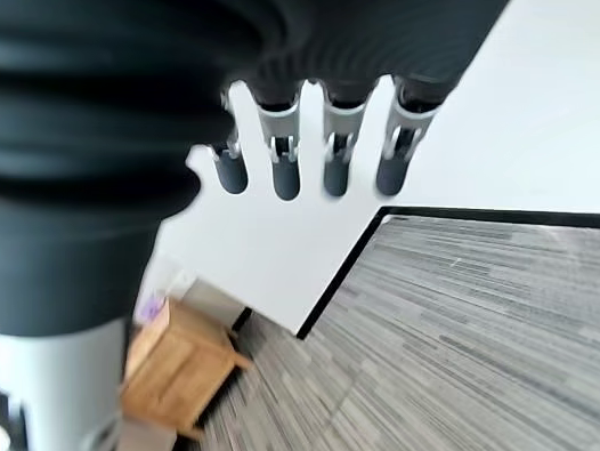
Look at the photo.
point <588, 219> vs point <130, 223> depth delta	710 mm
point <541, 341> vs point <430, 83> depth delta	592 mm
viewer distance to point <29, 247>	55 mm
